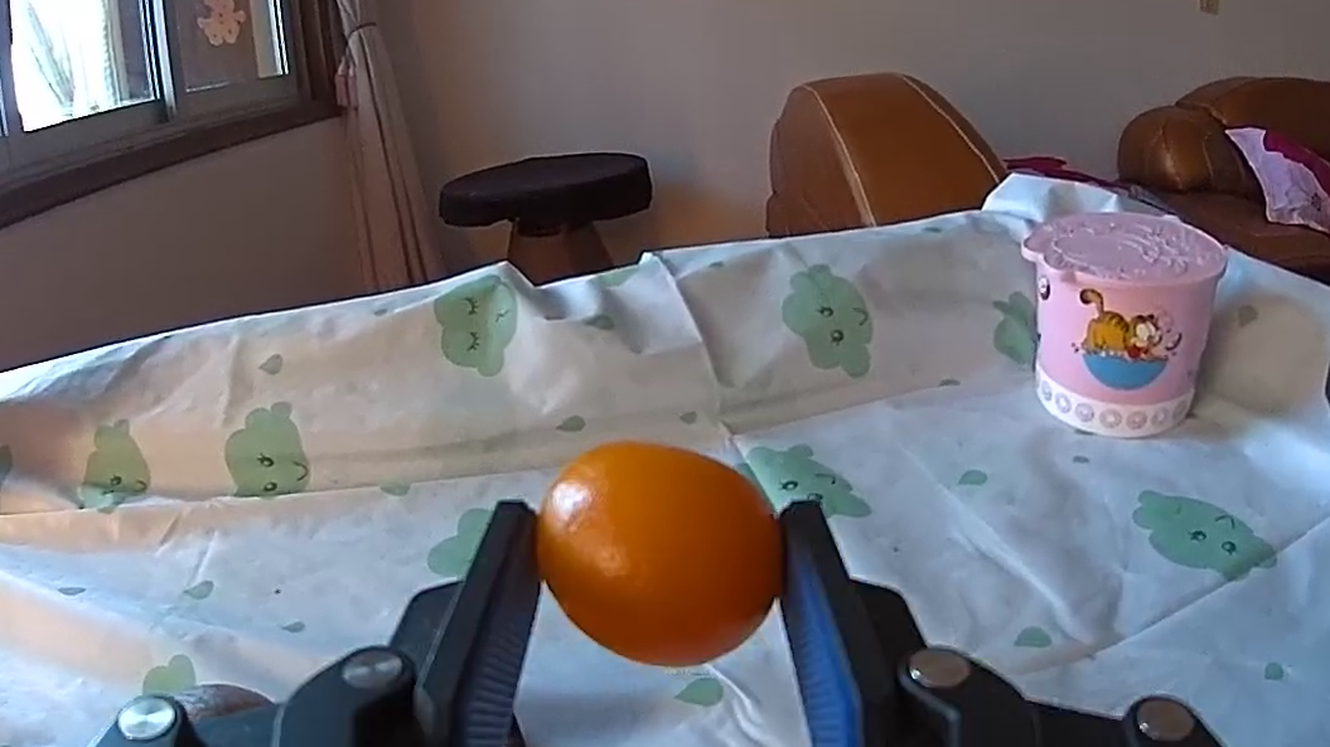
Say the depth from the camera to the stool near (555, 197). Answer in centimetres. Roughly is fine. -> The camera is 199 cm from the stool near (555, 197).
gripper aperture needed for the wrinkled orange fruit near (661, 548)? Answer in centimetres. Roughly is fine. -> Around 4 cm, I'd say.
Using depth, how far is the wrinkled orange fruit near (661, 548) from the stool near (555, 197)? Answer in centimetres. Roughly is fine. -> approx 194 cm
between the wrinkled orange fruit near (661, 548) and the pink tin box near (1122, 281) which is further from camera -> I think the pink tin box.
